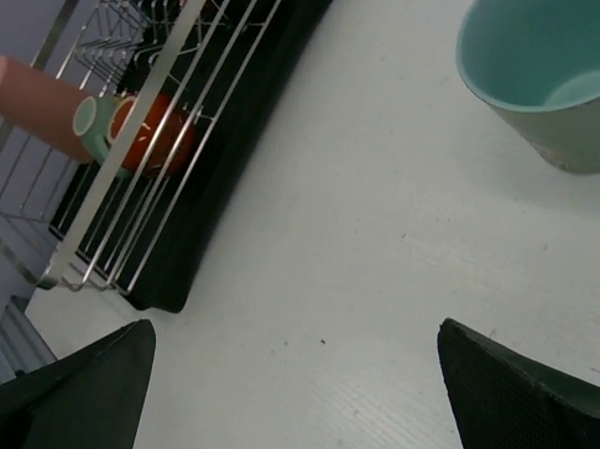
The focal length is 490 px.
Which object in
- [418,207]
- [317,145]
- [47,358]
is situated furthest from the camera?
[47,358]

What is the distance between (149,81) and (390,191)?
21.8 centimetres

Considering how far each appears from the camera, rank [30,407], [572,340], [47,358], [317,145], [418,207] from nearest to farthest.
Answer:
[30,407] < [572,340] < [418,207] < [317,145] < [47,358]

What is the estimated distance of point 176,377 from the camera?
0.48 m

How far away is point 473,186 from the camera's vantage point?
1.180 feet

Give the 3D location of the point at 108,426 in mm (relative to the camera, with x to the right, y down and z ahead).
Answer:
(-45, 47, 109)

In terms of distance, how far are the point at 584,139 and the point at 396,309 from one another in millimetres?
167

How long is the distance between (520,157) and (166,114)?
0.943ft

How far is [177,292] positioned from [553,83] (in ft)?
1.23

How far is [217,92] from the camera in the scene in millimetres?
500

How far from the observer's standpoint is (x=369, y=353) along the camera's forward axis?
0.36 m

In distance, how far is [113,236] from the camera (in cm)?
52.2

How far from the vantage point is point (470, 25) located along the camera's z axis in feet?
0.92

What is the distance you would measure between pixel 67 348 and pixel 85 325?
0.04 metres

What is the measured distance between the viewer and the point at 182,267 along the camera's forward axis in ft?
1.61

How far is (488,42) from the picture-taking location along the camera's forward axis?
0.942 ft

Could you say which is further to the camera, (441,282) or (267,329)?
(267,329)

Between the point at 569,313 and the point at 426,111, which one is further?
the point at 426,111

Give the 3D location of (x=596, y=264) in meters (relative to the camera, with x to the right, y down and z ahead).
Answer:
(0.179, 0.024, 0.291)

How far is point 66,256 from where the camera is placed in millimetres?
401

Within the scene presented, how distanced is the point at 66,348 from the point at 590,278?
60.0cm

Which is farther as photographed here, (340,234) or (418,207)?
(340,234)

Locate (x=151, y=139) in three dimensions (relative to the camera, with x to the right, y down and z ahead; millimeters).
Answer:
(-135, -77, 448)
